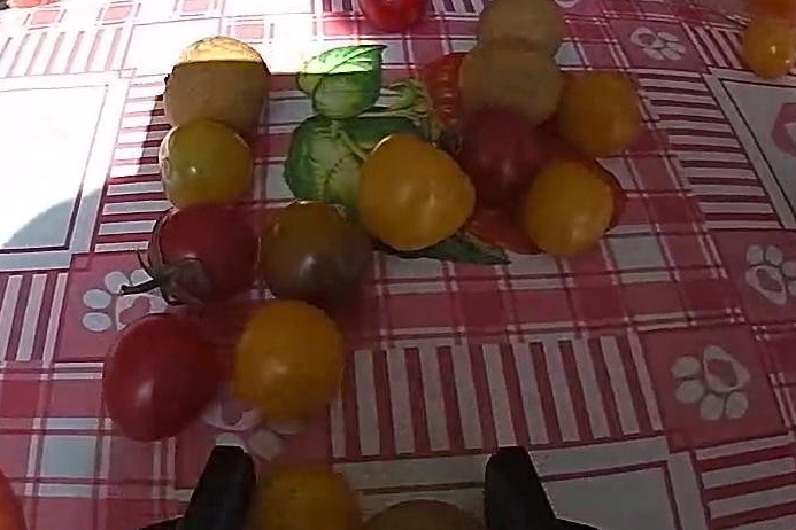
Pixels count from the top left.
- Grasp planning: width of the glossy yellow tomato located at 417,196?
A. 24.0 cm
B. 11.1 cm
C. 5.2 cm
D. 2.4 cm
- D
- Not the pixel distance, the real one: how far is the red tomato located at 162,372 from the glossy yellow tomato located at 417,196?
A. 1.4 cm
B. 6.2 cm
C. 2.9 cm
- B
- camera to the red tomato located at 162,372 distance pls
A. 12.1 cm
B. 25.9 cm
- A
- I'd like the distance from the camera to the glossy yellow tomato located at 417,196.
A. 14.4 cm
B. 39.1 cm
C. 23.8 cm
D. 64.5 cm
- A
